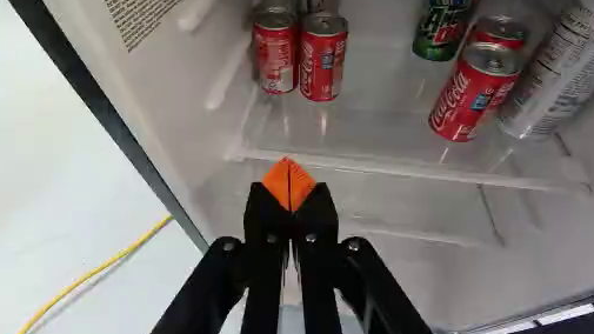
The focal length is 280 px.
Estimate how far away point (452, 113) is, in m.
0.309
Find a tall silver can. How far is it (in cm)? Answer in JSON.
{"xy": [573, 64], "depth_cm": 25.7}
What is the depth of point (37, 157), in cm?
79.9
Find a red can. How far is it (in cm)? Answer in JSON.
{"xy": [473, 91], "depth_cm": 27.8}
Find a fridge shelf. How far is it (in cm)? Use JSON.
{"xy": [395, 144], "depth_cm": 53.0}
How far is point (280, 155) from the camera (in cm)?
33.1
